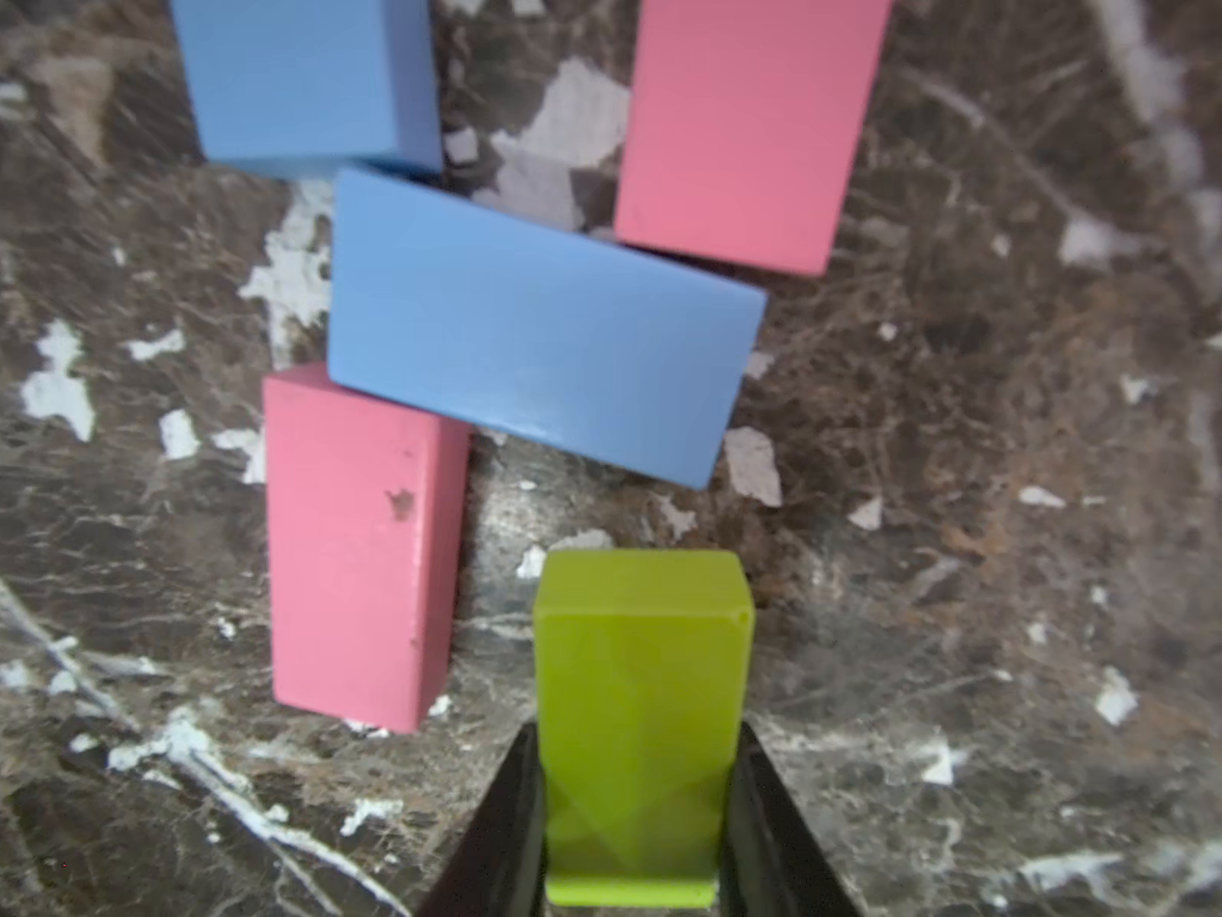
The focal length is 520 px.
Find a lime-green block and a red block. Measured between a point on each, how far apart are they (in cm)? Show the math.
Lime-green block: pixel (644, 619), depth ≈ 6.9 cm
Red block: pixel (364, 460), depth ≈ 8.2 cm
Gap across the image ≈ 4.9 cm
Depth gap = 8.2 − 6.9 = 1.3 cm
Distance = √(gap across the image² + depth gap²) = √(4.9² + 1.3²) = 5.1 cm
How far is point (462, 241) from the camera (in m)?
0.070
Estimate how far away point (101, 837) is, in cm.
14.0
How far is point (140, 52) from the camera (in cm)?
8.1
